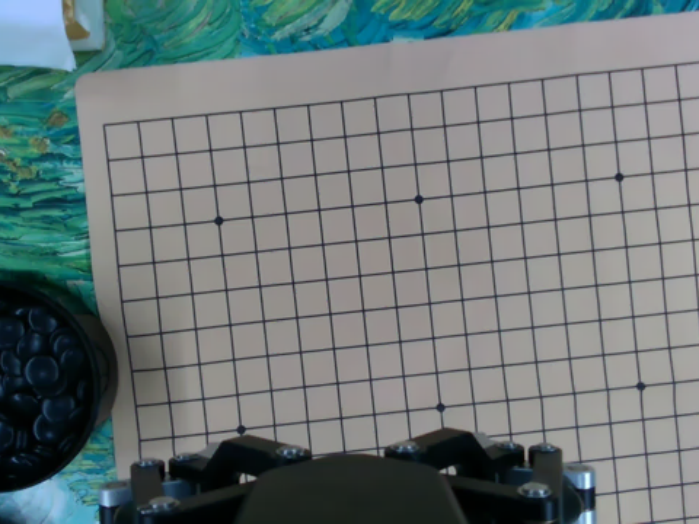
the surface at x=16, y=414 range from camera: 41.1 centimetres.
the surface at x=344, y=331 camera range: 44.7 centimetres.
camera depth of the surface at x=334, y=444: 44.7 centimetres.
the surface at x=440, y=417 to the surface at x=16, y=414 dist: 27.2 centimetres.
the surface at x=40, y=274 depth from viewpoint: 44.3 centimetres.
